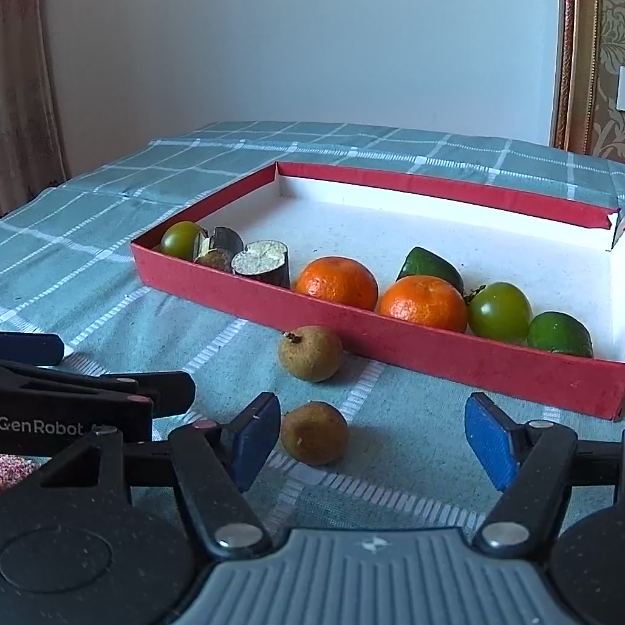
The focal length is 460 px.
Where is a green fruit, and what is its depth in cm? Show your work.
Pixel: (500, 311)
Opposite edges: (467, 312), (531, 312)
Size in the image = 531 − 467 = 64 px
Physical size ≈ 3.4 cm
Depth = focal length × physical size ÷ size in the image = 460 × 3.4 ÷ 64 = 24.4 cm
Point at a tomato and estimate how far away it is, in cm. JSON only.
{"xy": [180, 237], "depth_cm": 29.4}
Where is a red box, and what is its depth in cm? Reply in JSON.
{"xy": [322, 210], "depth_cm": 39.6}
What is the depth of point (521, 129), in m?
0.843
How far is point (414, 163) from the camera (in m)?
0.528
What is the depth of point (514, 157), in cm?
56.1
